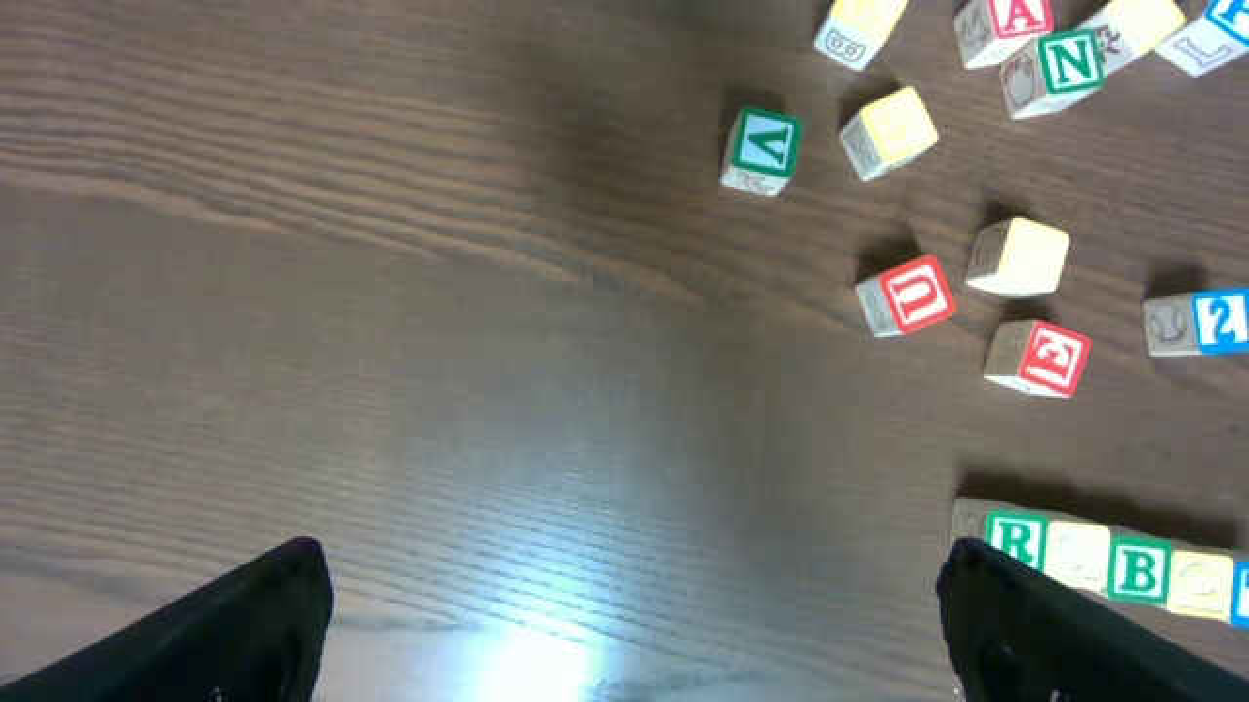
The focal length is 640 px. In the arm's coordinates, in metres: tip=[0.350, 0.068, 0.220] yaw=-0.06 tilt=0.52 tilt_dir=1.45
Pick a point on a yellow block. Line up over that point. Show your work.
Yellow block: at (1203, 572)
Spot straight below the gripper: (609, 446)
Error right in the picture ≈ 0.280 m
Error up in the picture ≈ -0.054 m
Picture right, in the arm's axes = (cos(yaw), sin(yaw)) = (cos(-0.06), sin(-0.06)) = (0.998, -0.060)
Picture up, in the arm's axes = (-sin(yaw), cos(yaw)) = (0.060, 0.998)
Move = error right · picture right + error up · picture up = 0.280 · (0.998, -0.060) + (-0.054) · (0.060, 0.998) = (0.276, -0.071) m
New position = tip + move = (0.350, 0.068) + (0.276, -0.071) = (0.626, -0.003) m
Distance to move = √(0.276² + (-0.071)²) = 0.285 m
Lined up to begin with (within 0.02 m)? 0.285 ≥ 0.02, so no
